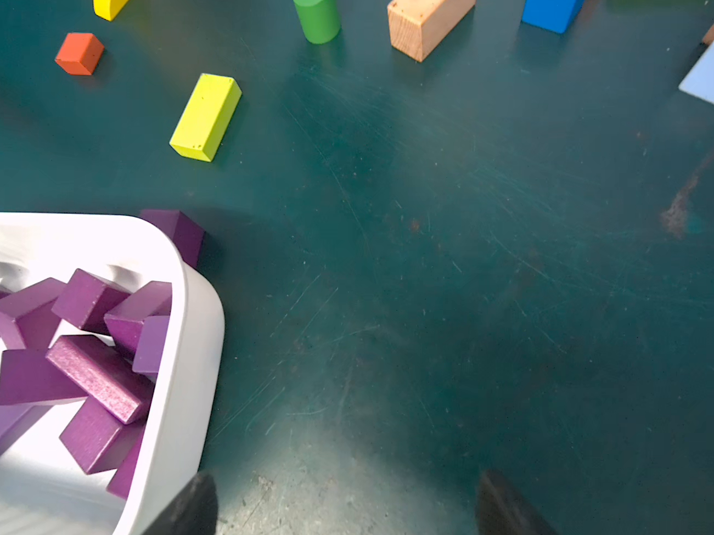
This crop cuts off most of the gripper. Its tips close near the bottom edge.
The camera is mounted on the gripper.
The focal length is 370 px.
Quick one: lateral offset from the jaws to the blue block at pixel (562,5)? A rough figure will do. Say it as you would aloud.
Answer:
Right by fourteen centimetres.
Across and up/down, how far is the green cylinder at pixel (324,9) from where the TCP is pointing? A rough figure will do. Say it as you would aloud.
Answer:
Left by one centimetre, then up by fourteen centimetres.
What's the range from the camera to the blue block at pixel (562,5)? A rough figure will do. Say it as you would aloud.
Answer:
Twenty-three centimetres.
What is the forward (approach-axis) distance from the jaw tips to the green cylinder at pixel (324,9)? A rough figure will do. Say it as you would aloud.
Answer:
Twenty-six centimetres.
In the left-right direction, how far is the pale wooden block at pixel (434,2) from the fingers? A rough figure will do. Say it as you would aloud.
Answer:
Right by six centimetres.
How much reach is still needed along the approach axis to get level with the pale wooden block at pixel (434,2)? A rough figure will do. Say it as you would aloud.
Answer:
Twenty-three centimetres.
